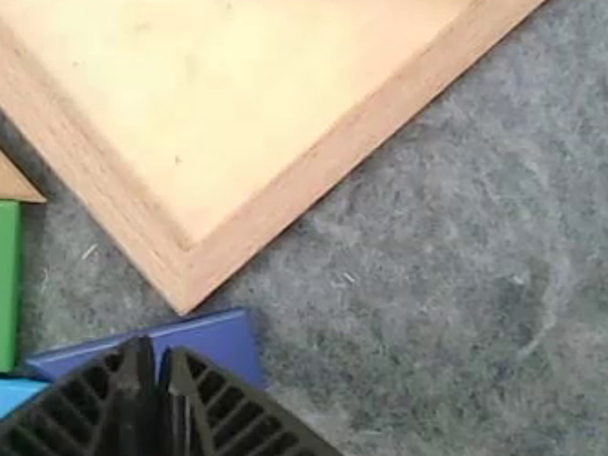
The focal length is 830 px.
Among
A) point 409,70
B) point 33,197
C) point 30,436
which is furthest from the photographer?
point 409,70

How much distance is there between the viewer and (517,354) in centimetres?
21.2

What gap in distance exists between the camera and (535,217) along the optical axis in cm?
21.6

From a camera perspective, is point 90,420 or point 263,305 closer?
point 90,420

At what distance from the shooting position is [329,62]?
0.203 m

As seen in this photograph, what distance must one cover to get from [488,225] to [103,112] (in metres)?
0.098

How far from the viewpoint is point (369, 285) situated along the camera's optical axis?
0.204 m

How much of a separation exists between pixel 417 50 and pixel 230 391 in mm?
119

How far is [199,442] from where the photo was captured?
0.108 meters

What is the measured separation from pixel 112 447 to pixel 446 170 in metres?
0.125

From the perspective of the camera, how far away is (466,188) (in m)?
0.212

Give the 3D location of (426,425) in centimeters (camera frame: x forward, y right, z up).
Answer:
(20.5, 2.9, -4.8)

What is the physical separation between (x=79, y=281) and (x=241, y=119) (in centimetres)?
5.4

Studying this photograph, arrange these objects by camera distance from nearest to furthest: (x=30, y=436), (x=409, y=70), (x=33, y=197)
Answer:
(x=30, y=436), (x=33, y=197), (x=409, y=70)

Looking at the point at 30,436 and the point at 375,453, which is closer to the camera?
the point at 30,436

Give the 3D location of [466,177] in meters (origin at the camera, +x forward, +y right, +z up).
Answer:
(0.212, 0.040, 0.012)

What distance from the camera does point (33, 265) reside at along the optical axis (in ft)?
0.602

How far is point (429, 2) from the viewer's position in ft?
0.691

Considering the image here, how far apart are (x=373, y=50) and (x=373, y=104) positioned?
0.014m

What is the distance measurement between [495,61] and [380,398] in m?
0.089

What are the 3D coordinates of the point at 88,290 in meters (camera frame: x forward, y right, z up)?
(0.187, -0.049, -0.015)

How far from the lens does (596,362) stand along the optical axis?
217 millimetres

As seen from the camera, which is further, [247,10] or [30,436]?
[247,10]
